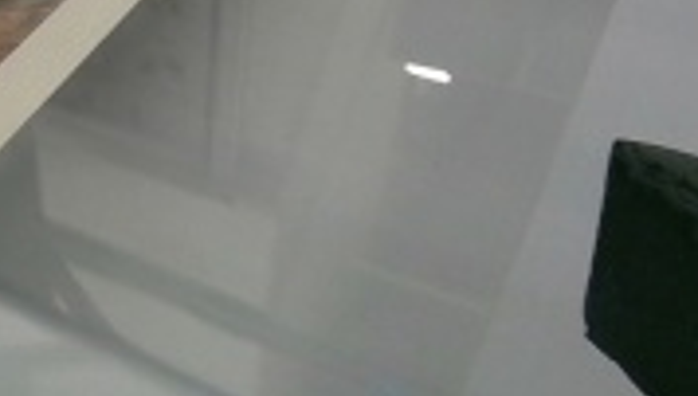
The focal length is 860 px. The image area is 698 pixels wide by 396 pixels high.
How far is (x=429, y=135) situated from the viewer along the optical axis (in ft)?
0.60

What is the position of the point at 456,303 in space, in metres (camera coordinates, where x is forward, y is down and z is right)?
(0.165, 0.019, 0.019)

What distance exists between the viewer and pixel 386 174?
0.18m

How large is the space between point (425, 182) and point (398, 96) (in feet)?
0.07

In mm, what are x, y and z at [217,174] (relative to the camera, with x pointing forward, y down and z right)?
(181, -5, -28)

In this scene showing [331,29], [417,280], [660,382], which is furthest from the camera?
[331,29]

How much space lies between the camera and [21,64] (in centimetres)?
13.9

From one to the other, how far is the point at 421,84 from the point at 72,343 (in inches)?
3.59

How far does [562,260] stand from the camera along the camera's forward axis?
16.9 centimetres

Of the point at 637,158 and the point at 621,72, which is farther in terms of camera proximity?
the point at 621,72

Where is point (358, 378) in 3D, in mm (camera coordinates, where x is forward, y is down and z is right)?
(159, 32, 1)

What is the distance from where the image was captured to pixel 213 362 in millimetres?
161

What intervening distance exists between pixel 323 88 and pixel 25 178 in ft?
0.23

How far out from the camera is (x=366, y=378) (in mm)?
159

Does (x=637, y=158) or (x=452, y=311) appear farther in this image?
(x=452, y=311)

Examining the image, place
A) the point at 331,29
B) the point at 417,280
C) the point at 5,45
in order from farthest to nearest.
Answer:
the point at 331,29 → the point at 417,280 → the point at 5,45

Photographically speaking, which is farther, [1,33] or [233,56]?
[233,56]

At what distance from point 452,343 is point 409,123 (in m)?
0.05

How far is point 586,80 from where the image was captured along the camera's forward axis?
0.617 feet

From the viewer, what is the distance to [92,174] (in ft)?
0.60

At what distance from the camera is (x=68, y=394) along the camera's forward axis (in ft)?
0.52

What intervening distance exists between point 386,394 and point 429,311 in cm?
1.7

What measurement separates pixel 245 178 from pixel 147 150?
2.4 centimetres
